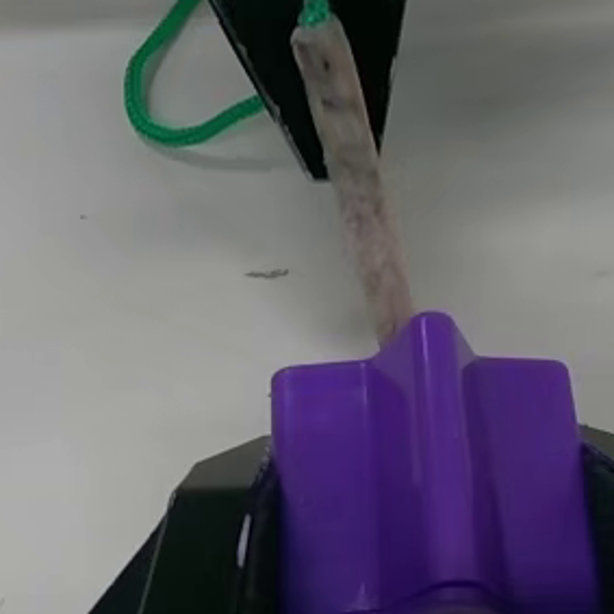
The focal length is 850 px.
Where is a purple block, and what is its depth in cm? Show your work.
Location: (424, 456)
Edge pixels: (283, 496), (579, 479)
Span in the image = sqrt((579 - 283)^2 + (496 - 479)^2) = 296 px
Physical span: about 2.9 cm
Depth = focal length * physical span / span in the image = 850 * 2.9 / 296 = 8.3 cm
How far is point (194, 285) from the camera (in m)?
0.12
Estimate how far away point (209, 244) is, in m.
0.12
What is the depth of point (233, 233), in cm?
12.0
